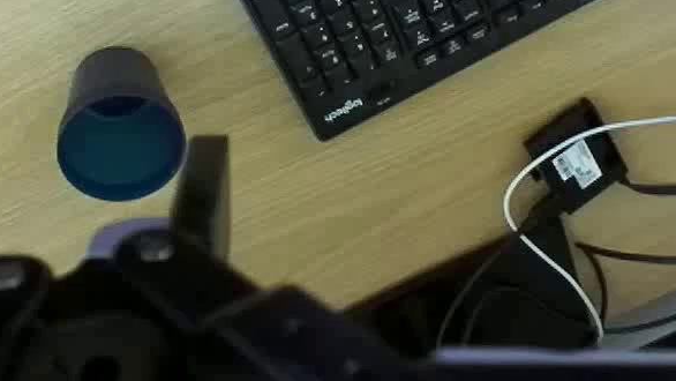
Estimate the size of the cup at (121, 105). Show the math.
Actual size ≈ 10.0 cm
Edges: (121, 46), (121, 201)
Size in the image = 201 - 46 = 155 px
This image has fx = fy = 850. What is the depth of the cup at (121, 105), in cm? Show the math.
Distance = focal length · actual size / size in the image = 850 · 10.0 / 155 = 54.8 cm
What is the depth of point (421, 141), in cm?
66.3
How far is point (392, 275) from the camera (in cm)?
72.3
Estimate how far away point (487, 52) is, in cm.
61.6
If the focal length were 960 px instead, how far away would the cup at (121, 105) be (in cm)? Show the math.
Distance = focal length · actual size / size in the image = 960 · 10.0 / 155 = 61.9 cm
